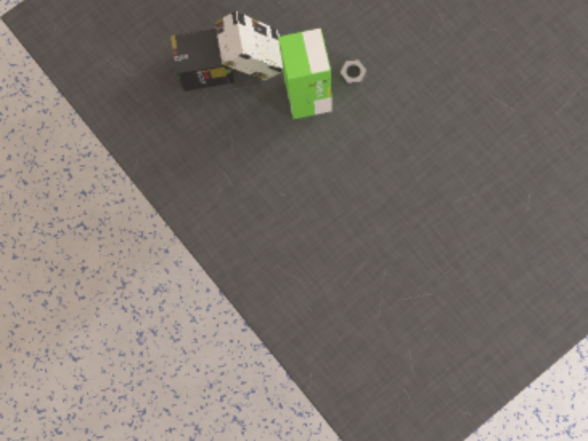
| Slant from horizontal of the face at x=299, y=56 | 0° |
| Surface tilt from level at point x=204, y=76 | 89° |
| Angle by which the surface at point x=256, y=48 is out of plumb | 34° |
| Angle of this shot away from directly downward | 14° |
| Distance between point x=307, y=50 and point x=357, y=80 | 5 inches |
